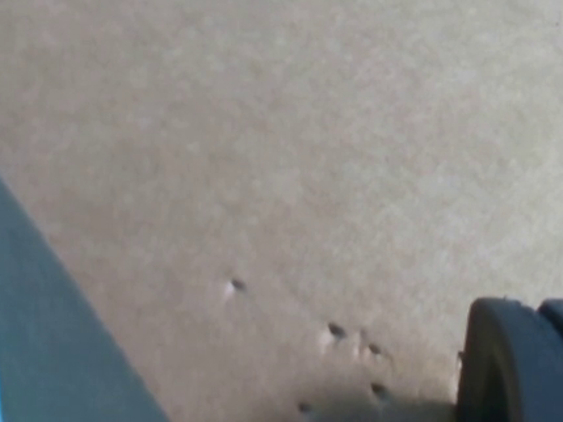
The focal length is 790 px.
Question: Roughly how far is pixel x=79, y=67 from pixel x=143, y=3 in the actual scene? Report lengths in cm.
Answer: Roughly 2.2 cm.

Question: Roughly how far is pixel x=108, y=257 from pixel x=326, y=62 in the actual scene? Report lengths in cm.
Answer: Roughly 6.2 cm.

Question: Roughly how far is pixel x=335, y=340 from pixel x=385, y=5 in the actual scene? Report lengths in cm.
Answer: Roughly 7.9 cm.

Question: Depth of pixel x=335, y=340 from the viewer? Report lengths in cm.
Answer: Roughly 12.3 cm.

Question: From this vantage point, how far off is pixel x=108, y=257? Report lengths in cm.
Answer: Roughly 12.2 cm.

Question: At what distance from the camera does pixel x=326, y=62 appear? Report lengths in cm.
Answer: Roughly 15.7 cm.

